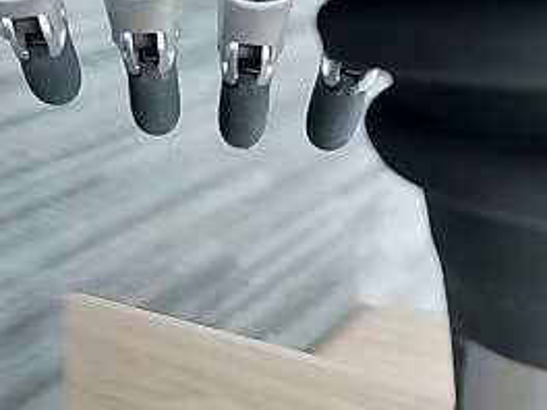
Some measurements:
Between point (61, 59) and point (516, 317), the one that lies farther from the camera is point (61, 59).
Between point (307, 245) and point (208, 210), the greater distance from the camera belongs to point (307, 245).
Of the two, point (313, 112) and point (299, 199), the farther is point (299, 199).
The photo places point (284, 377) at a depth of 51.4 cm.
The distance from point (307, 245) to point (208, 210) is 27.0 cm.
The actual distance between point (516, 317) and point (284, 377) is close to 46.7 cm.
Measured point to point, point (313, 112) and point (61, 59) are 6.8 cm apart.
